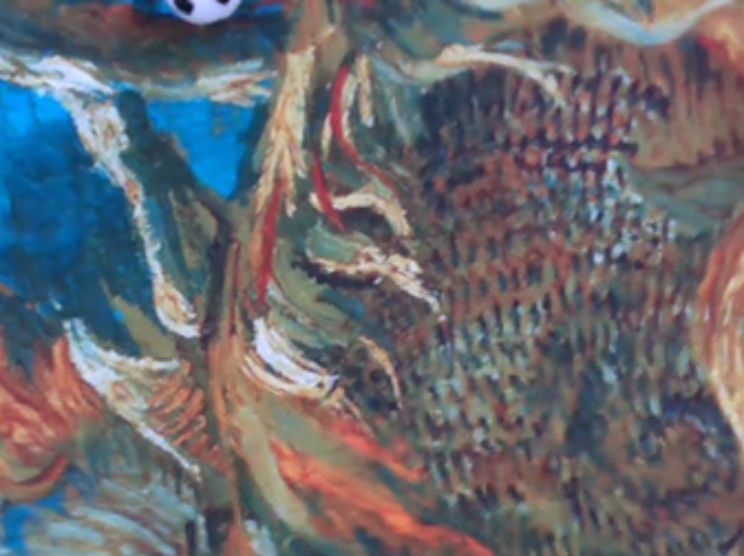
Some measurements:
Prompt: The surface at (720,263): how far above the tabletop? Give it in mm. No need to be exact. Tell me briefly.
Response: Measured up from the tabletop, the surface at (720,263) is at 0 millimeters.

